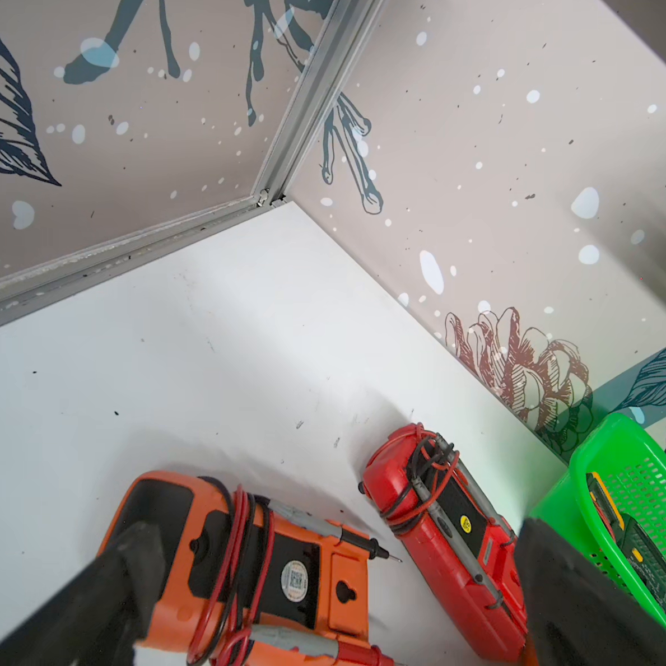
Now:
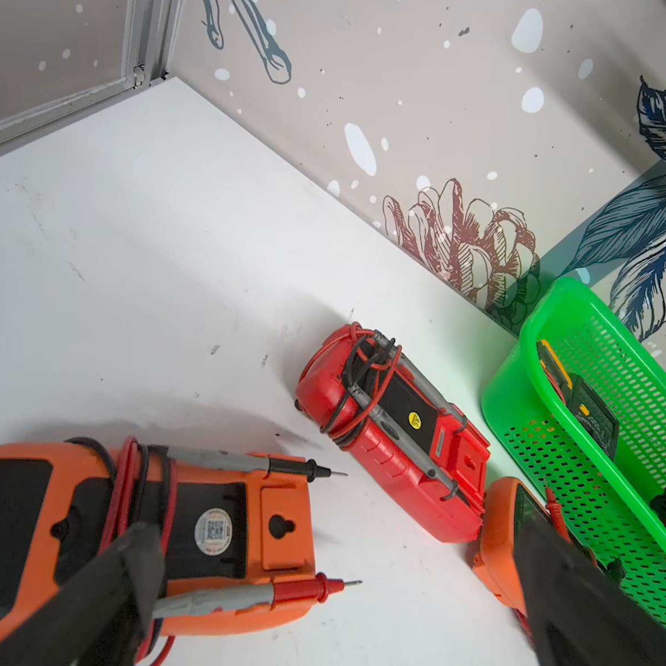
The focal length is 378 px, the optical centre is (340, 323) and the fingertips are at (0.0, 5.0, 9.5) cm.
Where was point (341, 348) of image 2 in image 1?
[407, 443]
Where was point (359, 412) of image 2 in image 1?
[419, 505]
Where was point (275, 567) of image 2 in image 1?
[338, 628]
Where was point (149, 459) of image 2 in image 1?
[254, 506]
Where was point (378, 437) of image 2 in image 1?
[432, 532]
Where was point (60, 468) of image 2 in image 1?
[198, 497]
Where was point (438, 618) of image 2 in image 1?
out of view
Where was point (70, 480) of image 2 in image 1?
[204, 508]
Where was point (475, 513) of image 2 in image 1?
[518, 631]
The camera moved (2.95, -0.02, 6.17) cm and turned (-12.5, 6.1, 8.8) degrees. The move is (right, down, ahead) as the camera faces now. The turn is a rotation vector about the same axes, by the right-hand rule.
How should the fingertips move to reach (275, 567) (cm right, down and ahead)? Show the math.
In image 1: (338, 628)
Lens distortion: small
Without the rotation = (338, 628) rotated by (12.5, -6.1, -8.8) degrees = (335, 511)
Parallax in x = 335 - 275 = 60 px
Pixels from centre = 335 - 340 = -5 px
Depth = (focal length * move right - pixels from centre * move ahead) / parallax = (378 * 2.95 - (-5) * 6.17) / 60 = (1115.1 - (-30.85)) / 60 = 1145.95 / 60 = 19.1 cm
Right of the camera ~ -3.3 cm
Down from the camera ~ 11.5 cm
From the fingertips = (right, down, depth) - fingertips = (-3.3, 11.5, 19.1) - (0.0, 5.0, 9.5) = (-3.3, 6.5, 9.6) cm
Is that point where the fingertips would close? no
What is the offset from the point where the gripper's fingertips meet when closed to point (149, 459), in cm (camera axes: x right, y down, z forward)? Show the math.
In image 1: (254, 506)
Lens distortion: small
Without the rotation = (254, 506) rotated by (12.5, -6.1, -8.8) degrees = (241, 429)
Parallax in x = 241 - 149 = 92 px
Pixels from centre = 241 - 340 = -99 px
Depth = (focal length * move right - pixels from centre * move ahead) / parallax = (378 * 2.95 - (-99) * 6.17) / 92 = (1115.1 - (-610.83)) / 92 = 1725.93 / 92 = 18.8 cm
Right of the camera ~ -9.5 cm
Down from the camera ~ 6.4 cm
From the fingertips = (right, down, depth) - fingertips = (-9.5, 6.4, 18.8) - (0.0, 5.0, 9.5) = (-9.5, 1.4, 9.3) cm
Is that point where the fingertips would close? no
